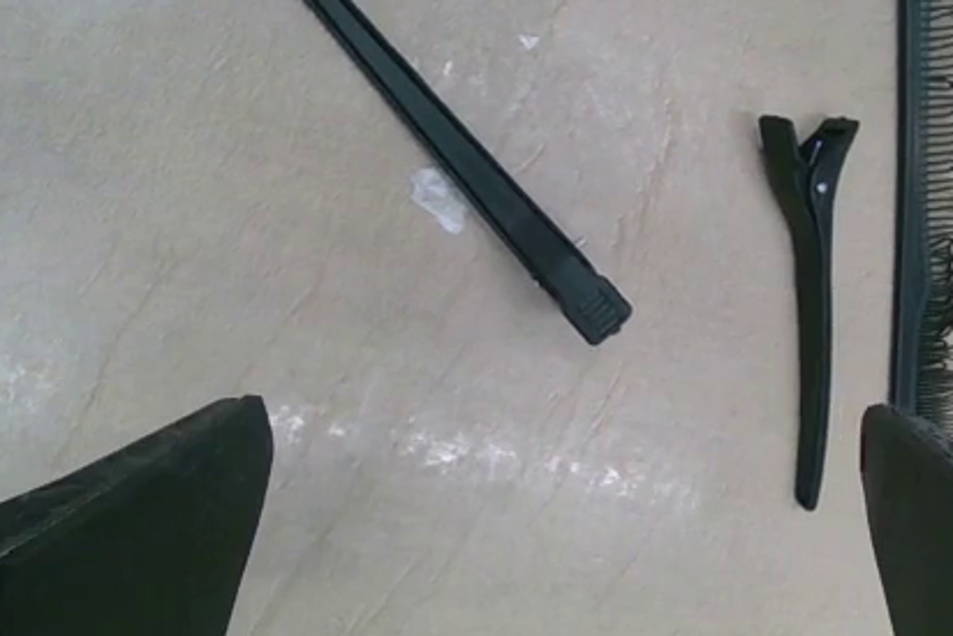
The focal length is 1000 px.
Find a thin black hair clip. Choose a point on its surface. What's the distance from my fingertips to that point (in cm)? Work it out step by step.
Where the fingertips would meet: at (560, 422), depth ≈ 14.8 cm
Thin black hair clip: at (813, 297), depth ≈ 27.5 cm
Forward = object depth - fingertip depth = 27.5 - 14.8 = 12.7 cm
Right of the fingertips ≈ 6.3 cm
Down from the fingertips ≈ -1.4 cm
Distance = √(forward² + right² + down²) = √(12.7² + 6.3² + (-1.4)²) = 14.2 cm
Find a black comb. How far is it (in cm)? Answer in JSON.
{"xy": [937, 193], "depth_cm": 28.6}
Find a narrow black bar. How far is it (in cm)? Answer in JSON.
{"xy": [442, 137], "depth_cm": 23.2}
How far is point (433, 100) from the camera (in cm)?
23.1
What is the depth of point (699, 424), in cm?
27.8
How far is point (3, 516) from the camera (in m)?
0.095
